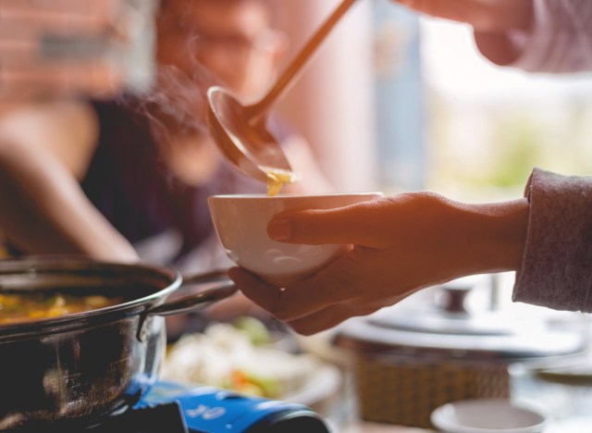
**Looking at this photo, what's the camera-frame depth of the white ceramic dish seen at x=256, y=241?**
715 millimetres from the camera.

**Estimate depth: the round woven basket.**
It's roughly 1025 millimetres from the lens.

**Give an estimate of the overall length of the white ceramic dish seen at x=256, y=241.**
Roughly 116 millimetres at its longest.

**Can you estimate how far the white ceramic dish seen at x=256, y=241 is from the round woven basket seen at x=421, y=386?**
Looks like 377 millimetres.

